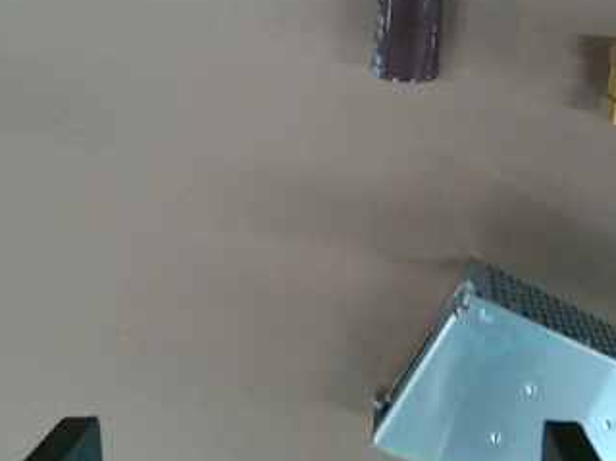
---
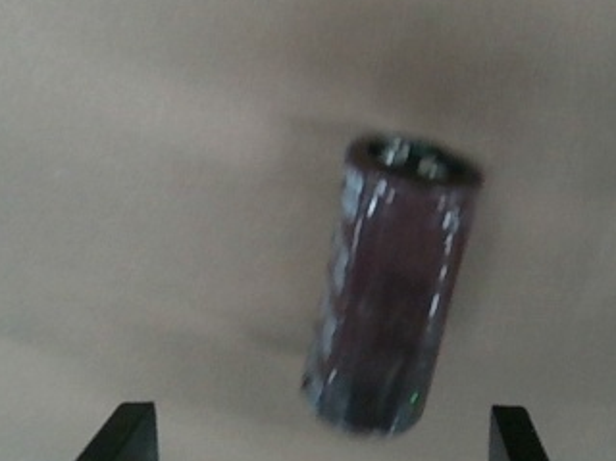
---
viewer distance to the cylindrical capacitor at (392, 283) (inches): 6.2
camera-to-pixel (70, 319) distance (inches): 7.7
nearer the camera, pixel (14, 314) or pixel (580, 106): pixel (580, 106)
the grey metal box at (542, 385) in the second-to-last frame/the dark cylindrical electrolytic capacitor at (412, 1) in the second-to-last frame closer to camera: dark cylindrical electrolytic capacitor
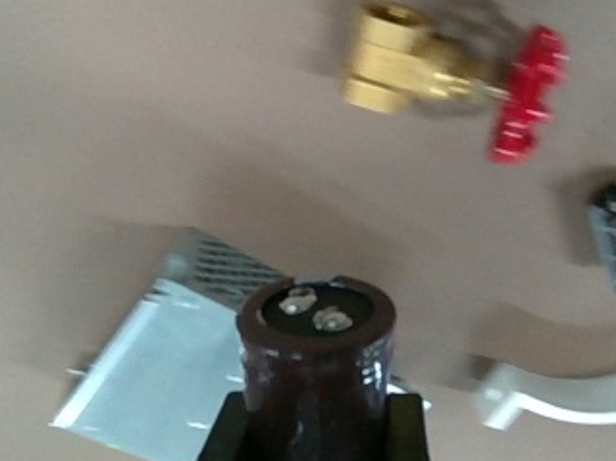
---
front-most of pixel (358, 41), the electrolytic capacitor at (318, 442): electrolytic capacitor at (318, 442)
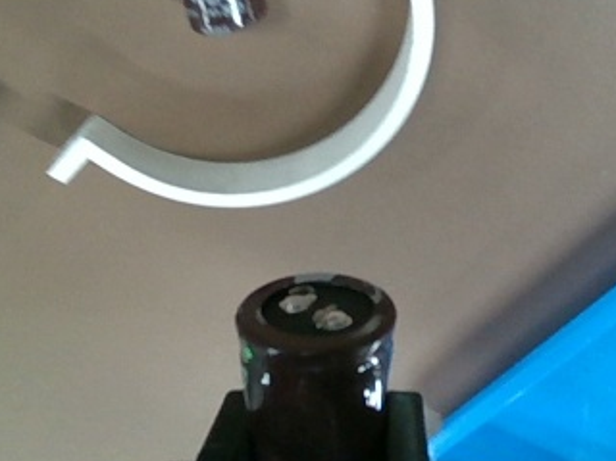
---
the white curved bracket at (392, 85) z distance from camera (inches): 11.7
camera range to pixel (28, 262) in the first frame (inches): 15.6
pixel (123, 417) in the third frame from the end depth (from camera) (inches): 6.0
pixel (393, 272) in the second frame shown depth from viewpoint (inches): 6.2
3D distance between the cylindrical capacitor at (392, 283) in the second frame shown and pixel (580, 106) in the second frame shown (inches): 2.3
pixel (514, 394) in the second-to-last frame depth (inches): 13.9
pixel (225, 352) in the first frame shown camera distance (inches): 15.9
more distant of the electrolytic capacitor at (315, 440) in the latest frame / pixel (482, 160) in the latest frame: pixel (482, 160) in the latest frame
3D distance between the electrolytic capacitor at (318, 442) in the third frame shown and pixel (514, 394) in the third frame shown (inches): 9.6
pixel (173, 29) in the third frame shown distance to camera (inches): 10.7
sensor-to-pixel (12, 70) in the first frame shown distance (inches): 13.8
